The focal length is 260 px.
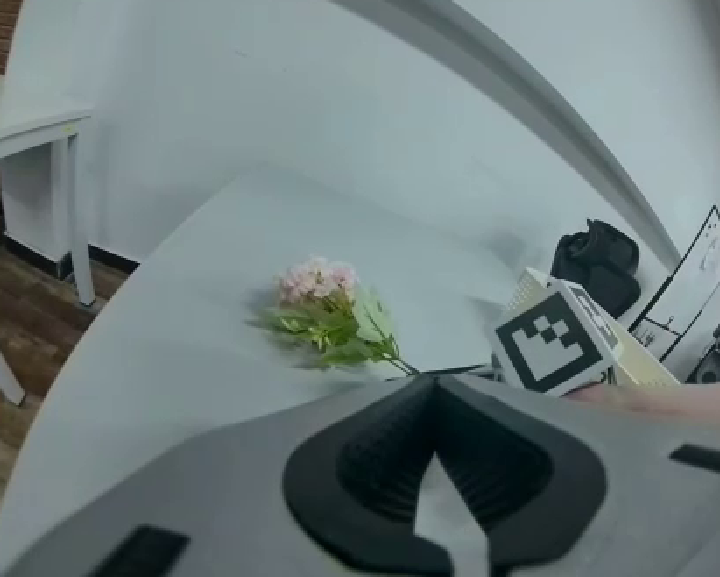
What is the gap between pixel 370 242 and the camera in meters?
0.68

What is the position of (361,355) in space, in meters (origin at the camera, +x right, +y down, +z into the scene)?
(0.001, 0.076, 0.309)

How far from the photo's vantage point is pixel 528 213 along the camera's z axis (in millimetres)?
1115

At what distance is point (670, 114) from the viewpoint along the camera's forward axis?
2.097 feet

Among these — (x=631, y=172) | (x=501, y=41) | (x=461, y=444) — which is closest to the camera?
(x=461, y=444)

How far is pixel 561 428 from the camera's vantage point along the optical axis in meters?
0.06

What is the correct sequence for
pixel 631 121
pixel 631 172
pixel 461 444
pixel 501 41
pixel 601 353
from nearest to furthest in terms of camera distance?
1. pixel 461 444
2. pixel 601 353
3. pixel 501 41
4. pixel 631 121
5. pixel 631 172

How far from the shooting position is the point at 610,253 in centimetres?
84.6

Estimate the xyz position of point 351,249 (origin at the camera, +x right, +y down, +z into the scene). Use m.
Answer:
(-0.021, -0.086, 0.600)

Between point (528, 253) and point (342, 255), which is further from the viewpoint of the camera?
point (528, 253)

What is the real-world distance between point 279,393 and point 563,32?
1.35 meters

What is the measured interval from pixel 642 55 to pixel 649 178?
0.76 m

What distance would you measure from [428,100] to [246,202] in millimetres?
737

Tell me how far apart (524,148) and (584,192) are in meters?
0.53

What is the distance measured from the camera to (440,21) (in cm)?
63.6

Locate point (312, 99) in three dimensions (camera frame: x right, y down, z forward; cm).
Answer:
(-19.6, -63.3, 79.6)

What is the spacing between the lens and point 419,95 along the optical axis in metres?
0.80

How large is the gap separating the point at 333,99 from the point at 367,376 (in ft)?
2.94

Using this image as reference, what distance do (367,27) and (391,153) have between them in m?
0.47

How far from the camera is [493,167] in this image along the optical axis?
0.97 meters

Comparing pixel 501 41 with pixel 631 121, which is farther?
pixel 631 121

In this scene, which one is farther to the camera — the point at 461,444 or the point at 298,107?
the point at 298,107

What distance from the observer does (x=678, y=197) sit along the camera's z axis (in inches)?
37.76
